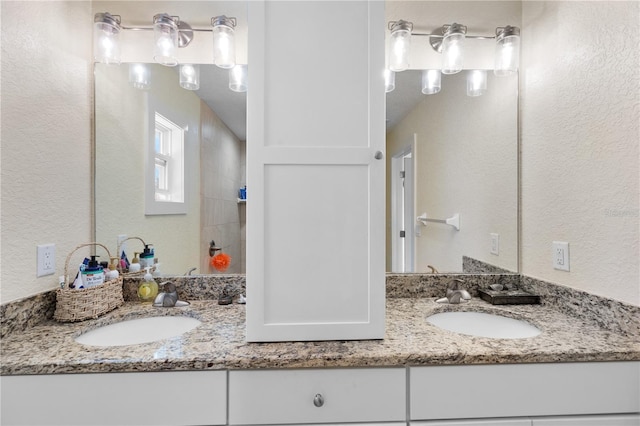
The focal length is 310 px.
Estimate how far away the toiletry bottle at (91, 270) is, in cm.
125.0
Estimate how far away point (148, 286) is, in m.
1.428
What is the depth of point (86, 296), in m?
1.189
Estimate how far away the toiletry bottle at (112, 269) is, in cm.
134.5
